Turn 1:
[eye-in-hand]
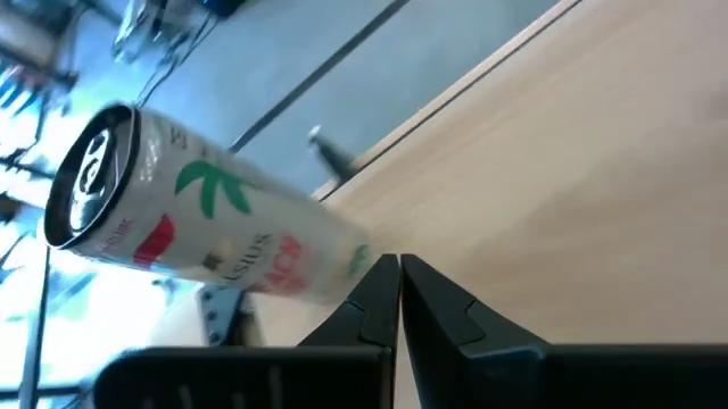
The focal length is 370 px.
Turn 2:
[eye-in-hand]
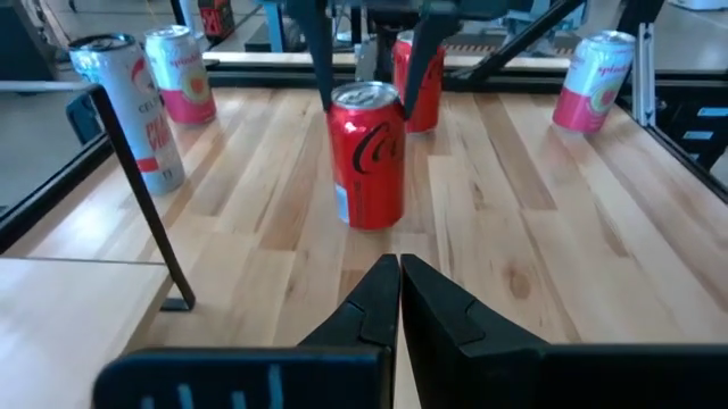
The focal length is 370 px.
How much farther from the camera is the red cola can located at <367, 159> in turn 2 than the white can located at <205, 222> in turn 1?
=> 0.164 m
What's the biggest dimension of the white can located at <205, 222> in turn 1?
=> 0.142 m
